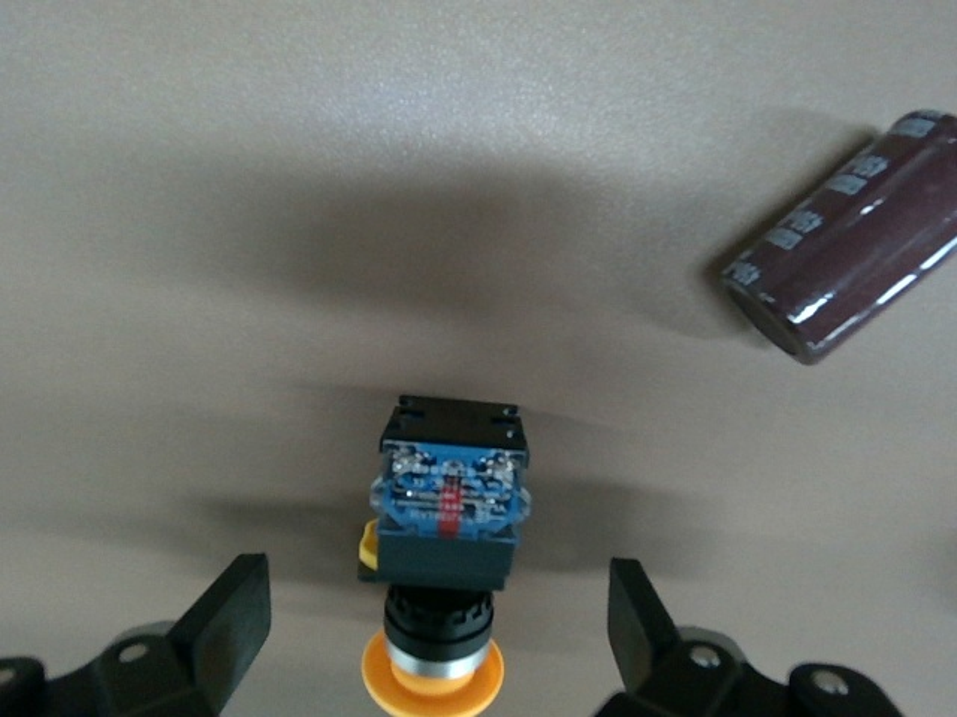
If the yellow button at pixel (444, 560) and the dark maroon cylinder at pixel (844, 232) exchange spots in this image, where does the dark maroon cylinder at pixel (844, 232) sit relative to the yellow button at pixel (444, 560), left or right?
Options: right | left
left
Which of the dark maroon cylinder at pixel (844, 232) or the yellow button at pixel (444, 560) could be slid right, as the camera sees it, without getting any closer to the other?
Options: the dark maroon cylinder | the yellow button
the dark maroon cylinder
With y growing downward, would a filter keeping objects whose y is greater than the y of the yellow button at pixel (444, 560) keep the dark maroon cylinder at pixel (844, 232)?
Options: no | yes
no
